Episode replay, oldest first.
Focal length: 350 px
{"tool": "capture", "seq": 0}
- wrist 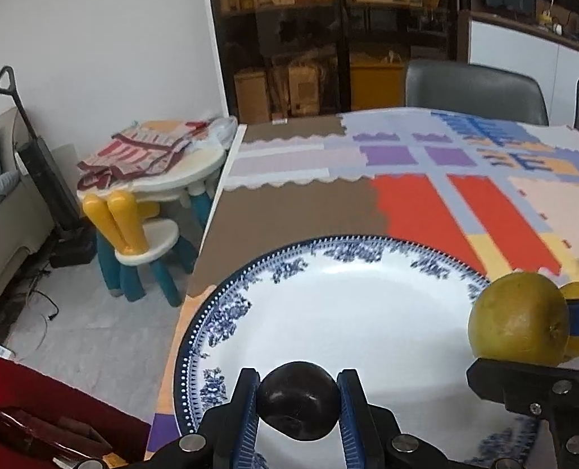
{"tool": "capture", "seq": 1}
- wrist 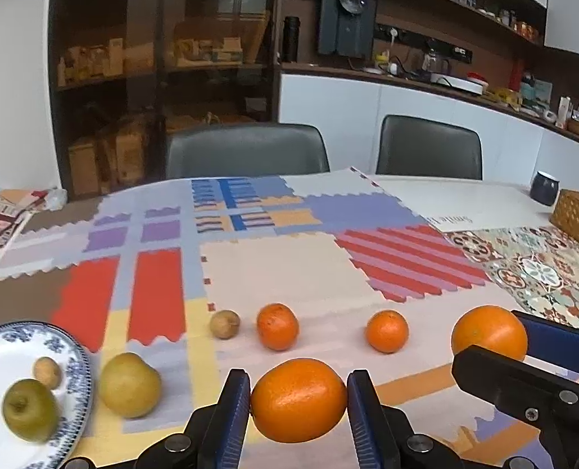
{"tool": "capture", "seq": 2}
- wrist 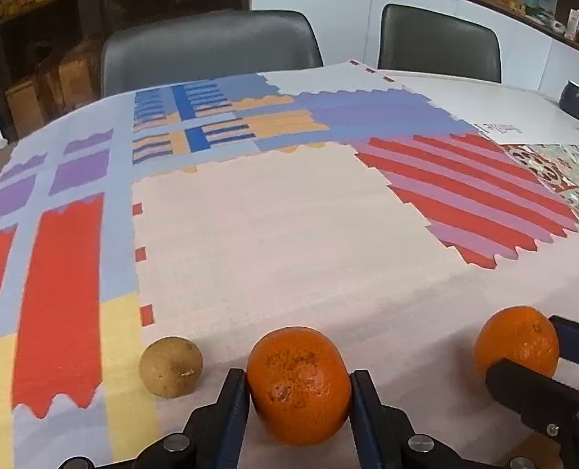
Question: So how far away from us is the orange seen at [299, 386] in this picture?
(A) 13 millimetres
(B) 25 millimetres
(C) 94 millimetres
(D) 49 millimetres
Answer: C

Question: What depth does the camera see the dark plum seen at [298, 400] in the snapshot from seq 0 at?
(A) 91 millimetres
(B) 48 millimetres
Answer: A

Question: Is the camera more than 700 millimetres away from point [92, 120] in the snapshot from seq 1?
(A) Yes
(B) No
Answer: A

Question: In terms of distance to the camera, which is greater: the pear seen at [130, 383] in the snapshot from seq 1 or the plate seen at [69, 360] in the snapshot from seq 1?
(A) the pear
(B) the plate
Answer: B

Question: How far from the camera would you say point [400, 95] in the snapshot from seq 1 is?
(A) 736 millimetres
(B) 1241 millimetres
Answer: B

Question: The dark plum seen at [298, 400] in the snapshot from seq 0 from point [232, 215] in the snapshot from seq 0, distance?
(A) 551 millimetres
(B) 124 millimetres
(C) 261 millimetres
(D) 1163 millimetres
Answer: C

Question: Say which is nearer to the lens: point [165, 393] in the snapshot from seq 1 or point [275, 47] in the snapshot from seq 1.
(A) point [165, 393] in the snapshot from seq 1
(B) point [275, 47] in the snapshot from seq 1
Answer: A

